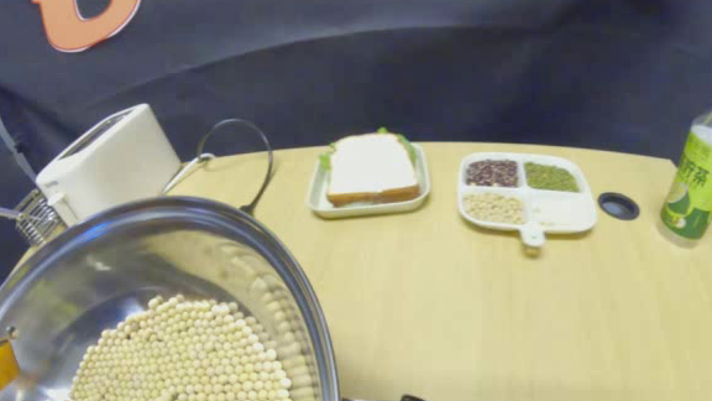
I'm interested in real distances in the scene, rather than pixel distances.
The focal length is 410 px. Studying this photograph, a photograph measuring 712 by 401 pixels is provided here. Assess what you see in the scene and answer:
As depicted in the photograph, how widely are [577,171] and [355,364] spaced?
38.3 centimetres

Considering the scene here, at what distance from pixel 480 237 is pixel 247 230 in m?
0.286

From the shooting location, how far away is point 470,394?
0.254 metres

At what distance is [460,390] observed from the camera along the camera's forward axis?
0.259 m

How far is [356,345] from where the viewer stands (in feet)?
1.027

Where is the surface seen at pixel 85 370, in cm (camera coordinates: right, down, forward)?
(-18.3, 11.1, 19.7)

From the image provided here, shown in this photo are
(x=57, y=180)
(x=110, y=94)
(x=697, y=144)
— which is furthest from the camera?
(x=110, y=94)

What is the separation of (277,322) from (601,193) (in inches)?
16.88

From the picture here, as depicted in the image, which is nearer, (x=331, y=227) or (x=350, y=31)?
(x=331, y=227)

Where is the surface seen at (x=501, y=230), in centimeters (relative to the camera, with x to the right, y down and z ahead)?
(15.4, 3.2, 40.4)

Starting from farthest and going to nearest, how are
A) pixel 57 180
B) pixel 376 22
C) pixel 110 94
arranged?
pixel 110 94, pixel 376 22, pixel 57 180

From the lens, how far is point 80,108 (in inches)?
28.33

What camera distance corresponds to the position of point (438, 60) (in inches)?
23.96

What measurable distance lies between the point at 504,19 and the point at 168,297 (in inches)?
24.01

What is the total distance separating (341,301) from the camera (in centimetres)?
35.9

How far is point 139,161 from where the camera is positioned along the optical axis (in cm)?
57.0

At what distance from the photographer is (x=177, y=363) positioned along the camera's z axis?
19.2 centimetres

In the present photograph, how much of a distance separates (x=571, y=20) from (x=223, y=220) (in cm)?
60.6

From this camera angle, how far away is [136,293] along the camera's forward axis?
22.5 centimetres

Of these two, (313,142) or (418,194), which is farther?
(313,142)

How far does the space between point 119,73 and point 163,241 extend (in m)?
0.673

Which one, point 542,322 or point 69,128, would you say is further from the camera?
point 69,128

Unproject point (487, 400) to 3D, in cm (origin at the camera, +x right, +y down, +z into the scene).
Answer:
(9.8, 16.2, 24.5)
